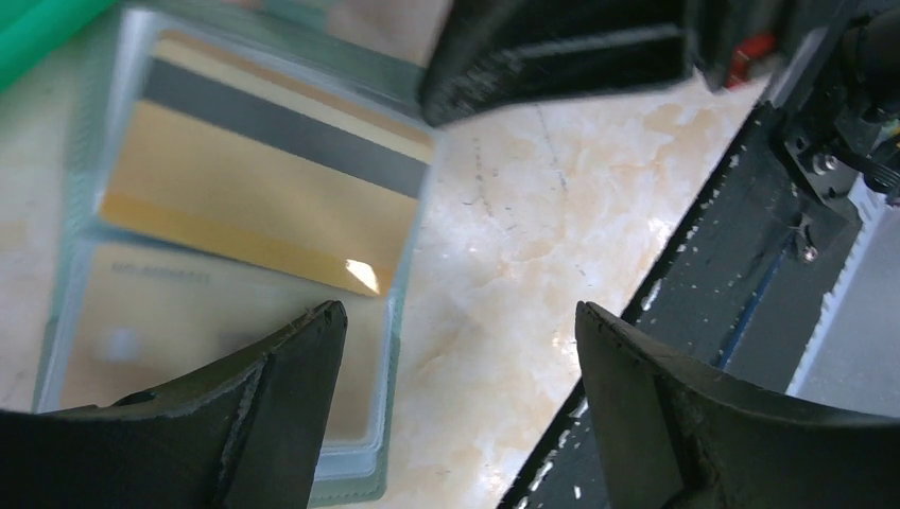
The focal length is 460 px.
The gold credit card seen at x=270, y=175 has a width of 5.9 centimetres.
